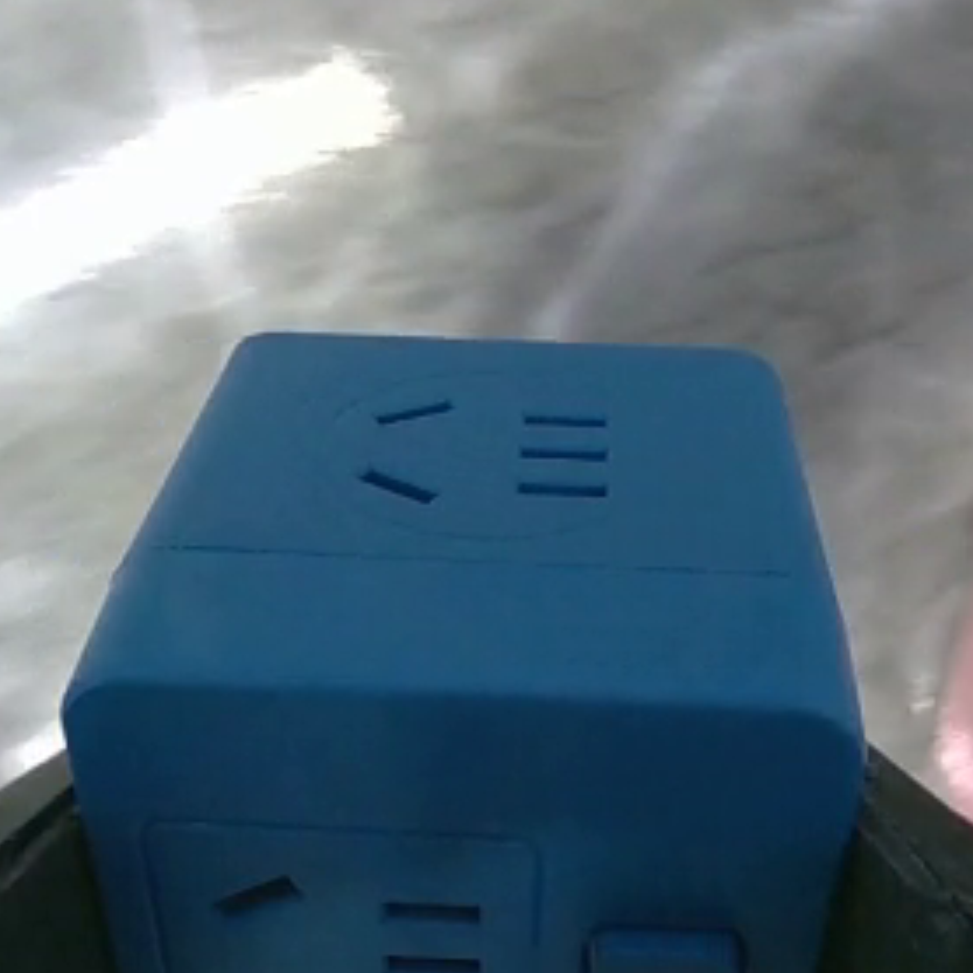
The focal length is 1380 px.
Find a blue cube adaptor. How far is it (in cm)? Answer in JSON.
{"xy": [467, 740], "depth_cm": 10.0}
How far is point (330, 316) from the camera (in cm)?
20.3
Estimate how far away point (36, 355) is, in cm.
21.0
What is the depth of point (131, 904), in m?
0.111
